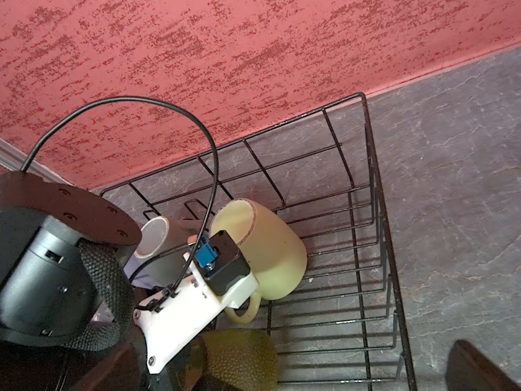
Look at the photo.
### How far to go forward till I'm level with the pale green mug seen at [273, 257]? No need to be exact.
0.20 metres in the pointing direction.

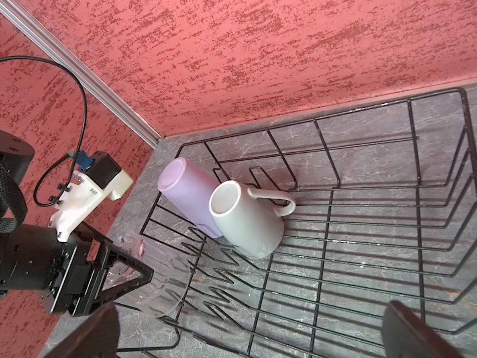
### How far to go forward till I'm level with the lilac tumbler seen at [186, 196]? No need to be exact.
0.29 metres in the pointing direction.

